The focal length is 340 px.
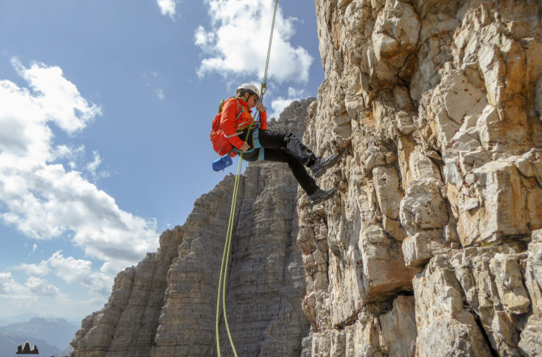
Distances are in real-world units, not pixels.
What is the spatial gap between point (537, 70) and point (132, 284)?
3422 cm

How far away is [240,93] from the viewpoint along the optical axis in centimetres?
731

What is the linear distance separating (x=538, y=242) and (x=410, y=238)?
5.32 ft

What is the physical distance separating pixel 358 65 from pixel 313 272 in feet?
26.0

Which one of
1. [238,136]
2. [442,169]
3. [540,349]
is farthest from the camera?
[238,136]

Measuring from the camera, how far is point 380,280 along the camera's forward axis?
5146 mm

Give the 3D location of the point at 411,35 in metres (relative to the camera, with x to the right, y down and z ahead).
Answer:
(2.05, -2.08, 4.91)

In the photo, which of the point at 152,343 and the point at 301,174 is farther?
the point at 152,343

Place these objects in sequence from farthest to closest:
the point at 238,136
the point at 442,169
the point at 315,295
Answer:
the point at 315,295, the point at 238,136, the point at 442,169

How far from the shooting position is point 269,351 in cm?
2671

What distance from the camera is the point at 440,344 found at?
3.69 metres

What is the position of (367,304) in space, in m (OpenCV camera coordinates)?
(1.72, 2.25, 5.95)

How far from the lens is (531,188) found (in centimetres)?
340

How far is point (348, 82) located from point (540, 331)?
559cm

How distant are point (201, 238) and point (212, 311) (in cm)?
707

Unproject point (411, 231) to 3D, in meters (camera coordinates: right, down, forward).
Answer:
(1.94, 0.73, 4.61)

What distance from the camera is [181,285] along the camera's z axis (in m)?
30.8

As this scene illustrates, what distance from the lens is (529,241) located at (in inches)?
130

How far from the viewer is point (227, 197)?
37.7m

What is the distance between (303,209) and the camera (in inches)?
504

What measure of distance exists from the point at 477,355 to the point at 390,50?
13.5 ft

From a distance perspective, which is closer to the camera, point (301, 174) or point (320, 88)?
point (301, 174)

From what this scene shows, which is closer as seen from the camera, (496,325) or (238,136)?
(496,325)
